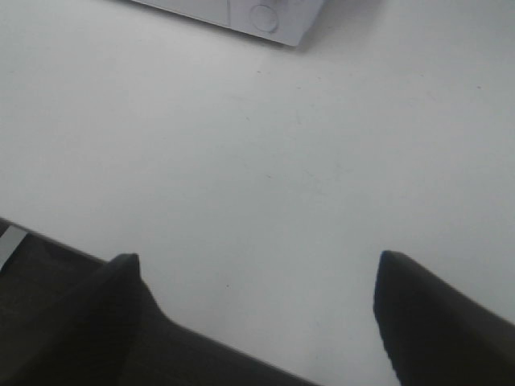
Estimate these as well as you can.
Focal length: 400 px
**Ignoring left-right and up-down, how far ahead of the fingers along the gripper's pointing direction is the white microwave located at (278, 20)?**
40.5 cm

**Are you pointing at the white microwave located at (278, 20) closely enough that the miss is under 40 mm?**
No

